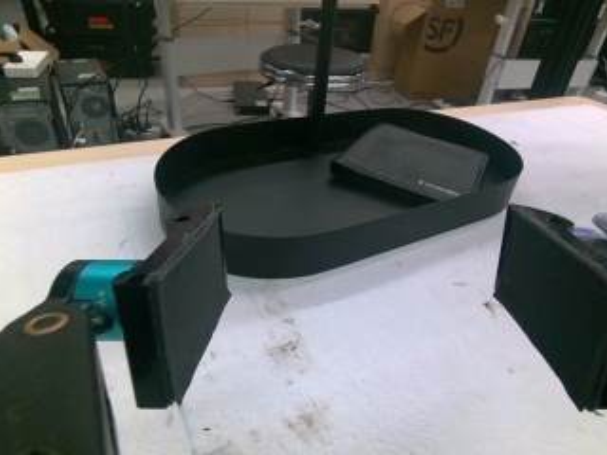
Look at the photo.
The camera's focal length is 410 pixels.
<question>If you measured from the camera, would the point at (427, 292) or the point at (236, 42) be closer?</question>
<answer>The point at (427, 292).</answer>
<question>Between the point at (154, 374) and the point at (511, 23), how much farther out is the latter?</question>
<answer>1.88 m.</answer>
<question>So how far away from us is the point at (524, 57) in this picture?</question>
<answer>2.10 m.</answer>
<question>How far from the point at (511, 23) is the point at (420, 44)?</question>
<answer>0.55 m.</answer>
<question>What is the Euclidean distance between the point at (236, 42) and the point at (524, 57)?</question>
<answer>1.50 m.</answer>
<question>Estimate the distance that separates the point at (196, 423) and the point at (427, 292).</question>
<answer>0.14 m.</answer>
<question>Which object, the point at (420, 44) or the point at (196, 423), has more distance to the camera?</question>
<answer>The point at (420, 44).</answer>
